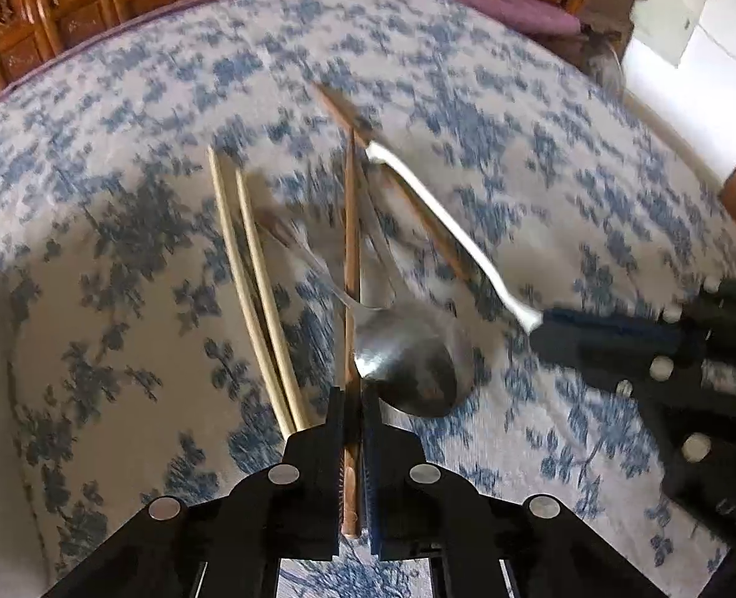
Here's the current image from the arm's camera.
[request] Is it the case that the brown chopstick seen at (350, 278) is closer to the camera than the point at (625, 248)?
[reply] Yes
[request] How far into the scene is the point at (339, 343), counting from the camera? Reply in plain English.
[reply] The picture puts the point at (339, 343) at a depth of 16.3cm.
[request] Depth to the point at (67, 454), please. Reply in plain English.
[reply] The distance between the lens and the point at (67, 454) is 12.5cm.
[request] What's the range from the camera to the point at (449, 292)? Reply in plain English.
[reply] The camera is separated from the point at (449, 292) by 17.9cm.
